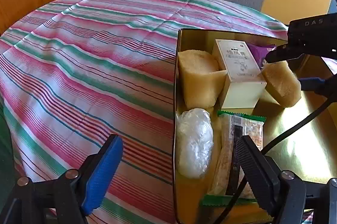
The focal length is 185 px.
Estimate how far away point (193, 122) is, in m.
0.180
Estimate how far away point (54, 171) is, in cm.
15.8
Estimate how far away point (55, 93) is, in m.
0.234
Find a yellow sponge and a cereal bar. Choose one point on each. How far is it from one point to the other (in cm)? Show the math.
Yellow sponge: at (199, 81), depth ≈ 20.9 cm
Cereal bar: at (224, 157), depth ≈ 16.5 cm
Difference across the image ≈ 7.7 cm
Depth difference = 20.9 - 16.5 = 4.4 cm
Distance = √(difference across the image² + depth difference²) = √(7.7² + 4.4²) = 8.9 cm
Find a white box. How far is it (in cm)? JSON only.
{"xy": [238, 72], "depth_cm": 21.9}
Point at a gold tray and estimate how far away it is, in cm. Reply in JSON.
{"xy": [315, 152], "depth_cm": 19.5}
